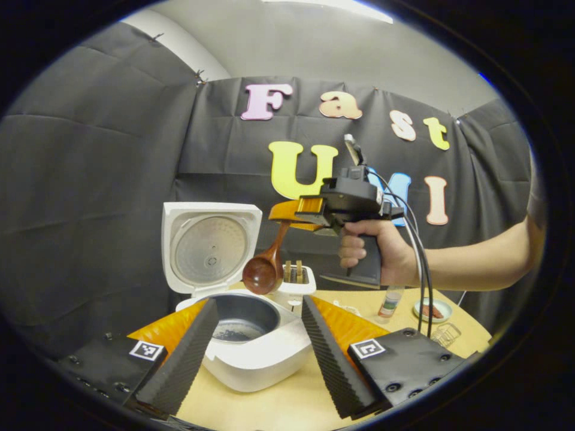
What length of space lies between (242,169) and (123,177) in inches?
23.78

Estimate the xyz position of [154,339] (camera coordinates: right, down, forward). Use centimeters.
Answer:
(-6.6, 7.6, 6.2)

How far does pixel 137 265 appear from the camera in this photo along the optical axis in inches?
26.67

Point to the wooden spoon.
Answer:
(263, 269)

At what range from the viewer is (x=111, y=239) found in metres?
0.544

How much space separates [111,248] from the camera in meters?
0.539

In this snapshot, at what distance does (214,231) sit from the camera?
427 millimetres

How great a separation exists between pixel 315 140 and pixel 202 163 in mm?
644

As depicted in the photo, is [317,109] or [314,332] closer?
[314,332]

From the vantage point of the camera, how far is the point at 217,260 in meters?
0.465

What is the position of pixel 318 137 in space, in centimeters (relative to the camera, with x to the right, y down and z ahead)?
(18.2, -47.8, 96.3)

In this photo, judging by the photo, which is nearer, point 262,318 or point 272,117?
point 262,318

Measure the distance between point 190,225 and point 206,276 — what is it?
0.594 ft

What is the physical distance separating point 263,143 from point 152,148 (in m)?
0.587

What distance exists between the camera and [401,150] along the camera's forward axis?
0.935 meters

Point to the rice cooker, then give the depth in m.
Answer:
[244,335], 0.431 m

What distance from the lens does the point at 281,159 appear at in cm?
95.4

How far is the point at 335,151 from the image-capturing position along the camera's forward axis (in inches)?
37.64

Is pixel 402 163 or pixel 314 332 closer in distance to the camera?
pixel 314 332
